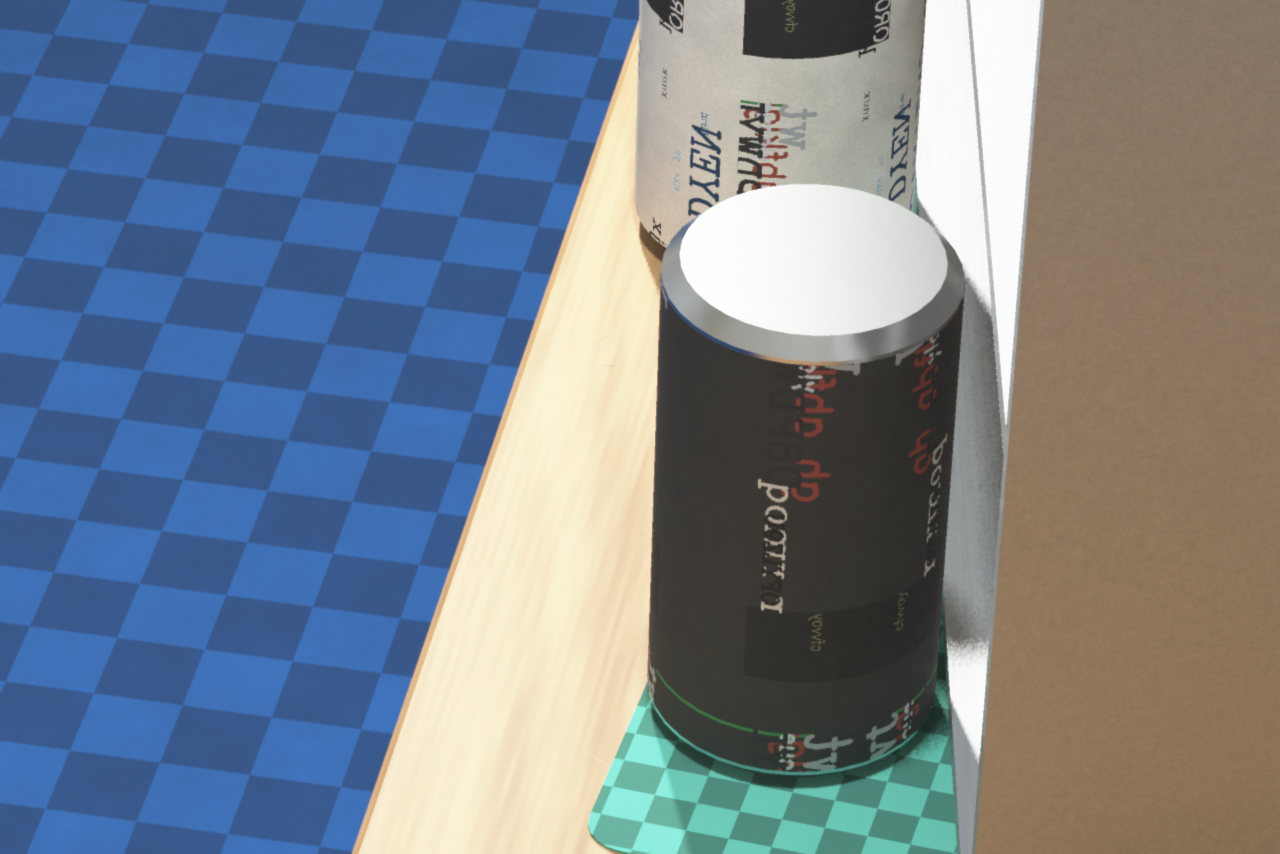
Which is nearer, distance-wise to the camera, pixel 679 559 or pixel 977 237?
pixel 679 559

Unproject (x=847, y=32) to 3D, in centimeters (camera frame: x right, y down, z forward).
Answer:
(5.1, -9.7, 133.3)

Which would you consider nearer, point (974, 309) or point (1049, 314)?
point (1049, 314)

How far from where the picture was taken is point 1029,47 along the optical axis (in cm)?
120.9

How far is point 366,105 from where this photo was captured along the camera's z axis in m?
2.969

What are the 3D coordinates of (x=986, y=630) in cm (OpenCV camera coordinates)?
(8.0, 4.7, 125.8)

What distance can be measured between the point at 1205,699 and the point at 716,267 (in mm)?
145

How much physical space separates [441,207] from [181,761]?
0.476 m

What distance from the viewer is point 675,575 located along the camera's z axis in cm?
120.4

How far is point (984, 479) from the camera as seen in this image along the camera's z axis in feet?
4.281

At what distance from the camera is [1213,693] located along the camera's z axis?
3.665 ft

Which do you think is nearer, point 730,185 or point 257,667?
point 730,185

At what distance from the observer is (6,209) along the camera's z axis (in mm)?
2878

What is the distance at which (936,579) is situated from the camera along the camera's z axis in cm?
121.1

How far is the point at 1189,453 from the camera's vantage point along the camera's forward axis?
3.546 feet

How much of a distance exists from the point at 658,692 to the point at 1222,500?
18.8 centimetres
